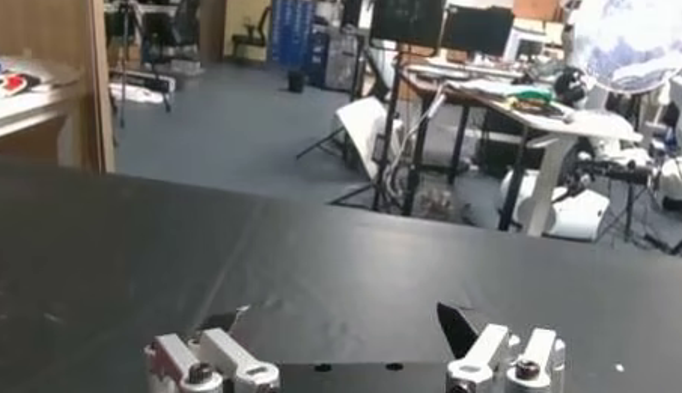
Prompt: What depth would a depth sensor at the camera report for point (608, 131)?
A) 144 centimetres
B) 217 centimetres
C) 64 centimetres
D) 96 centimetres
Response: A

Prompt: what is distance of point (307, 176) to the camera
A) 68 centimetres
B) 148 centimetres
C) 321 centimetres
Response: C

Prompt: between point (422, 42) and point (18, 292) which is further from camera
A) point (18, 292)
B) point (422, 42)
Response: B

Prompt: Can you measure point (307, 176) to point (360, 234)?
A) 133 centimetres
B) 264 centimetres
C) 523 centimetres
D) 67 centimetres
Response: B

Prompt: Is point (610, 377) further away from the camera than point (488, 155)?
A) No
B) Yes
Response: A

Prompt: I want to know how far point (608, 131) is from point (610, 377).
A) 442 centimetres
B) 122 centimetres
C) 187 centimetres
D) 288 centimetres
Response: B

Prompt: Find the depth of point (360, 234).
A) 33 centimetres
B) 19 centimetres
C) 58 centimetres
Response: C

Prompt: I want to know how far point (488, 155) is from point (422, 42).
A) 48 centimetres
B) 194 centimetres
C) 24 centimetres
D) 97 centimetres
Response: B

